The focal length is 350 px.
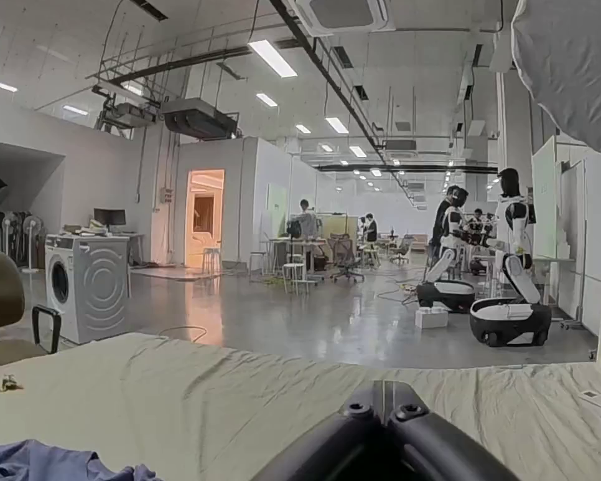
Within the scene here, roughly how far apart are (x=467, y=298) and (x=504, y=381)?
309.4cm

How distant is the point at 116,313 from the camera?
2.806 meters

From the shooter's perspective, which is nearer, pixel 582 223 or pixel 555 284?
pixel 582 223

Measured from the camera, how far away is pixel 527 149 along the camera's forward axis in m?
5.081

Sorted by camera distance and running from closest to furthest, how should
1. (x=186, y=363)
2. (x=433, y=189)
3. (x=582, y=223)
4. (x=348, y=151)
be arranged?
(x=186, y=363) → (x=582, y=223) → (x=433, y=189) → (x=348, y=151)

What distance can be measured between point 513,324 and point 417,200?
514.8cm

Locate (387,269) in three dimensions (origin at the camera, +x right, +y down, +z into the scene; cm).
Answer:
(174.0, 58.8, 690.9)

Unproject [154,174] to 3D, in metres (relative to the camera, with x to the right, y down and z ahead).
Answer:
(-3.394, -1.463, 7.708)

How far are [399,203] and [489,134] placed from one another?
2.569 metres

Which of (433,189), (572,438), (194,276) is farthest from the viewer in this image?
(433,189)

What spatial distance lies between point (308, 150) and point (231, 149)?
5.919 feet

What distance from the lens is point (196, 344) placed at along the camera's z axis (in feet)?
4.573

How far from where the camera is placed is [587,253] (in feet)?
8.658

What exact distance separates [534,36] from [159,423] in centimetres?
163.0

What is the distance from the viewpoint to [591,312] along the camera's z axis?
8.020 feet

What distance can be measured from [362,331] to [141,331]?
7.233 ft

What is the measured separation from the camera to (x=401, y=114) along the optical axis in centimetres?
790.8

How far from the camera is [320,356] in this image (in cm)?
279.6

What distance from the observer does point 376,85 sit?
26.292ft

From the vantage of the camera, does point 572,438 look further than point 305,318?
No

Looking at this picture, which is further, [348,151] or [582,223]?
[348,151]

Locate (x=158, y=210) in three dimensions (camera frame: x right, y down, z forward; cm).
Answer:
(-327.9, -64.9, 781.3)

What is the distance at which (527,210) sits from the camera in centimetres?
246.9
